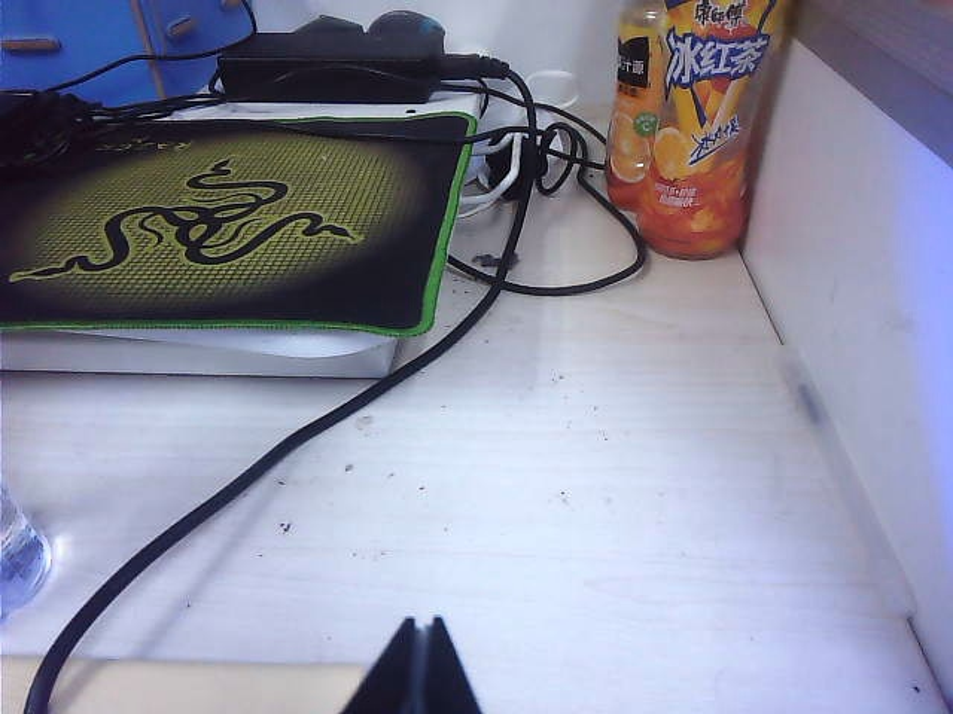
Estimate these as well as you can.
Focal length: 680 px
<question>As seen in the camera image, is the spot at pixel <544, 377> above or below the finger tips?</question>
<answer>The spot at pixel <544, 377> appears above the finger tips in the camera image.</answer>
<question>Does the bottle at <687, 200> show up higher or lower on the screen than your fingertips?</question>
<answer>In the camera image, the bottle at <687, 200> appears higher than the fingertips.</answer>
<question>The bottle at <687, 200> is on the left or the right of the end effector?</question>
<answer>Right for the bottle at <687, 200>.</answer>
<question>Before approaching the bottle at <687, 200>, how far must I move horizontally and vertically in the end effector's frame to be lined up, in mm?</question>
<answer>Shift 123 mm right and 52 mm down.</answer>
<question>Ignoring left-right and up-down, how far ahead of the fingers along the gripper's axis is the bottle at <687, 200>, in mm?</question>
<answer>It's 337 mm.</answer>
